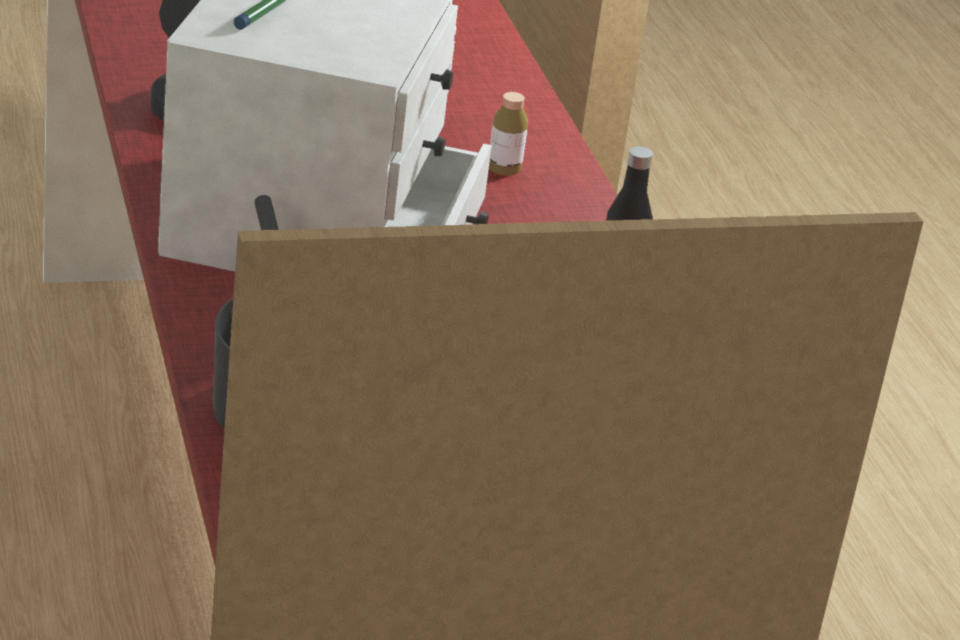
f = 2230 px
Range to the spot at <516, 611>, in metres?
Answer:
2.49 meters.
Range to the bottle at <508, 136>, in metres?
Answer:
3.20 meters.
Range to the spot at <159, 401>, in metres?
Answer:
3.99 meters.
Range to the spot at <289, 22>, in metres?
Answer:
2.86 meters.
